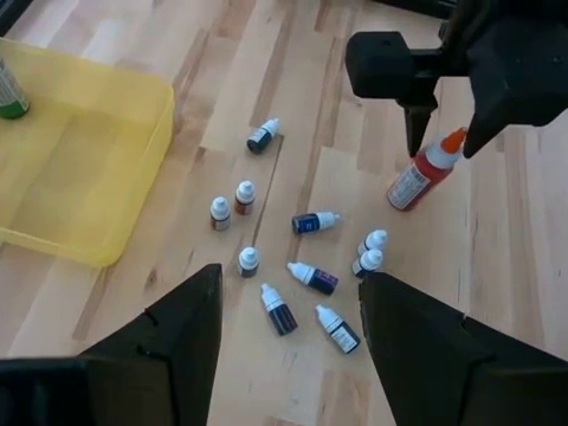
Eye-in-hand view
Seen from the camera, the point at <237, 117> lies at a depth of 44.2 cm.
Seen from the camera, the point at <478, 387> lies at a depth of 6.1 cm.
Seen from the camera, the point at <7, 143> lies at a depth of 38.3 cm.
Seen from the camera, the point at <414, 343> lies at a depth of 7.8 cm.
